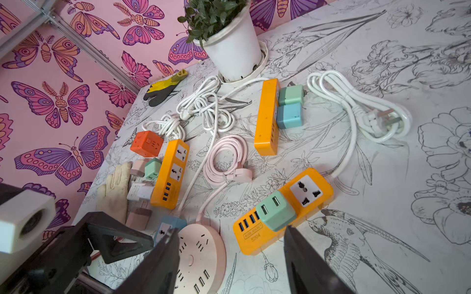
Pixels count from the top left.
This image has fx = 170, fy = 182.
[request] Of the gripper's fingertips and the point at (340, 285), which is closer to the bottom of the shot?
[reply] The point at (340, 285)
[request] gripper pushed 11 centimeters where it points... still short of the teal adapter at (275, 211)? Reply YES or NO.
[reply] NO
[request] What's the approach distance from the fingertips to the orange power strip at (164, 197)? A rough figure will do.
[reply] Approx. 22 centimeters
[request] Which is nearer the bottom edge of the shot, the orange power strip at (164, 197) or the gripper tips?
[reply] The gripper tips
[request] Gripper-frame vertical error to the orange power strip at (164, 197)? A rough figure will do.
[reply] Down: 18 centimeters
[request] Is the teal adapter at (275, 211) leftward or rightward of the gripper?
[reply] Right
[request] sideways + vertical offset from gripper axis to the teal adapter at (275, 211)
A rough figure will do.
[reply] Right: 5 centimeters; down: 7 centimeters
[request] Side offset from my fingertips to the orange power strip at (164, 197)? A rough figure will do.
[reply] Left: 15 centimeters
